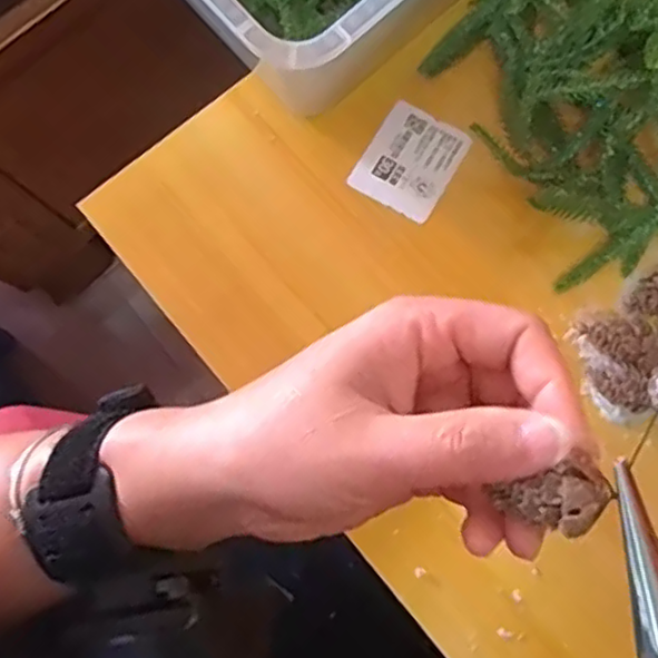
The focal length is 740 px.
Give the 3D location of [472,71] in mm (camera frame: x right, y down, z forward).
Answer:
(84, -149, 412)

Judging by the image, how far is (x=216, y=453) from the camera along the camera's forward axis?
219mm

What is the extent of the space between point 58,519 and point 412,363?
122mm

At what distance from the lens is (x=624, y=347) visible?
13.67 inches

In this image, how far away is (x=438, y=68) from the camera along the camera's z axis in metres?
0.40

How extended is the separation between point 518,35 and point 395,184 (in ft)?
0.34

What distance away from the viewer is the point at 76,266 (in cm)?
86.2

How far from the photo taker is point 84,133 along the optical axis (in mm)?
714

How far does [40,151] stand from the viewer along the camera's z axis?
27.51 inches

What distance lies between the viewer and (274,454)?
20.9 centimetres

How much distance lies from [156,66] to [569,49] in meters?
0.46

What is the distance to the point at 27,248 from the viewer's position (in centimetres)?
79.3

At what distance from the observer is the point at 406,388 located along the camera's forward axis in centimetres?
21.5

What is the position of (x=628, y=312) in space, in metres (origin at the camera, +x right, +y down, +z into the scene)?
(0.153, -0.009, 0.364)

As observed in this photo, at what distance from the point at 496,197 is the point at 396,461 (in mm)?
246

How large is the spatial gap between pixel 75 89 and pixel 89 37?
55 mm

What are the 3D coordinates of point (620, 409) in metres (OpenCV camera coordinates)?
(0.145, 0.039, 0.358)
